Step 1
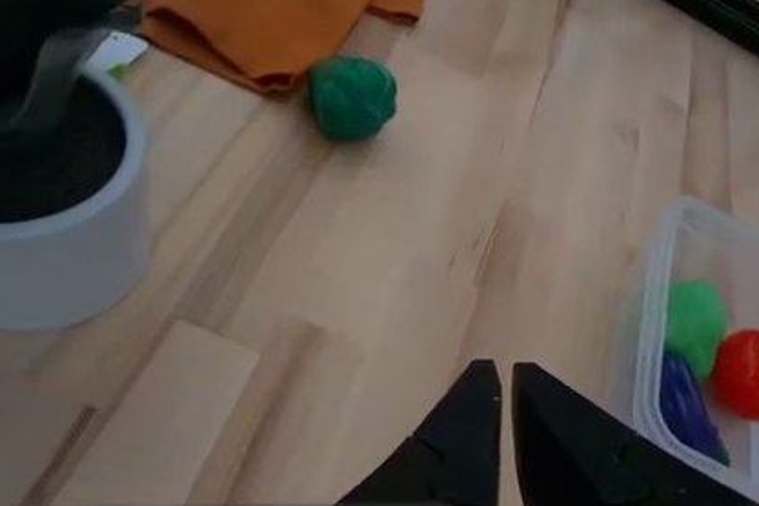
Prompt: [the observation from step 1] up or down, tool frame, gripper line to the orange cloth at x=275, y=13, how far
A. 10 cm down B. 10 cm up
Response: B

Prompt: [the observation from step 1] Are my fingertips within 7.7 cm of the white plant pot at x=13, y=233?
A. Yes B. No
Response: B

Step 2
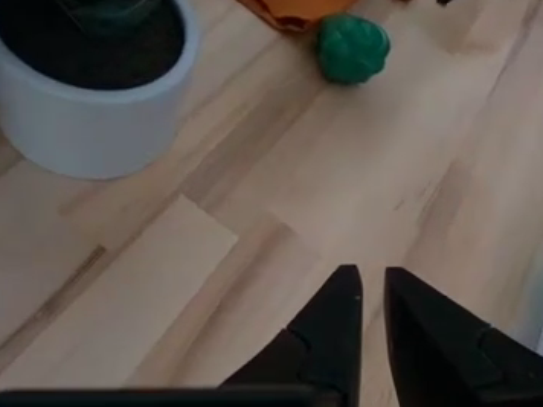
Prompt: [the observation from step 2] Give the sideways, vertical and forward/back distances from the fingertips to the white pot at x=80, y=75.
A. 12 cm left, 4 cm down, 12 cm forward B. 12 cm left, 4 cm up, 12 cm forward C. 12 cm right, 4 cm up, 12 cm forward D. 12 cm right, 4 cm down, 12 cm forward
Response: B

